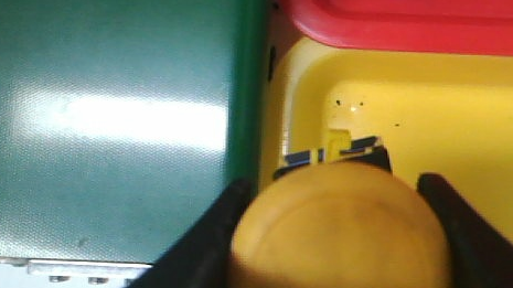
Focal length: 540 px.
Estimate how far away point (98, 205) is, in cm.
20.0
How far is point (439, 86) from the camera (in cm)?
26.6
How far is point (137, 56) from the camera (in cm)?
20.8
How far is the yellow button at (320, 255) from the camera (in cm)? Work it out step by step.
Real size ~ 3.4 cm
Endpoints: (232, 255), (448, 255)
Apparent size = 448 - 232 = 216 px
Distance from the camera = focal length * real size / apparent size = 540 * 3.4 / 216 = 8.5 cm
